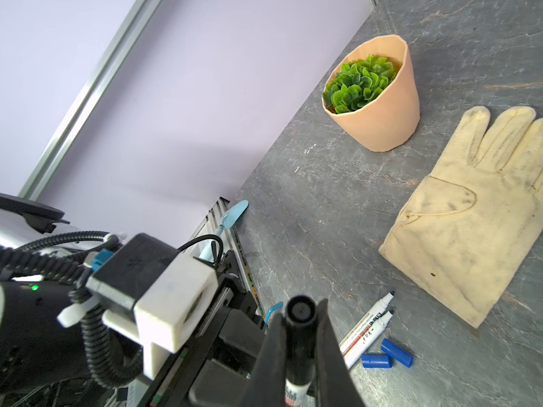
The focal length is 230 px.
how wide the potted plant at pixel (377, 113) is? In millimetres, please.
Approx. 160 mm
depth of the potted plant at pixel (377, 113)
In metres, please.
Approx. 0.318 m
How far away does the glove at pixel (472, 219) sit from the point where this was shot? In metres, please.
Approx. 0.280 m
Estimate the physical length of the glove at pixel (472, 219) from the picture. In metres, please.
Approx. 0.232 m
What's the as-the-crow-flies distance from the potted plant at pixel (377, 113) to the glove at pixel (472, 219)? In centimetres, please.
Approx. 17.4 cm
